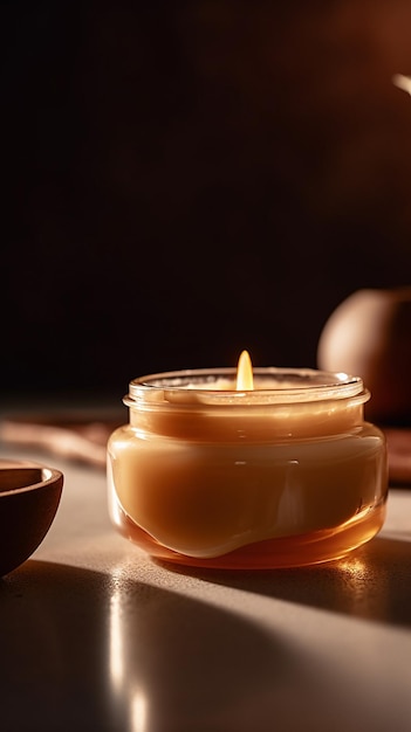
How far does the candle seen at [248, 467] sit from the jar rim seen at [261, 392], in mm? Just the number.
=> 23
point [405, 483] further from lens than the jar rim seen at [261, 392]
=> Yes.
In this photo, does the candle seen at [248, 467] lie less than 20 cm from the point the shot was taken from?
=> No.
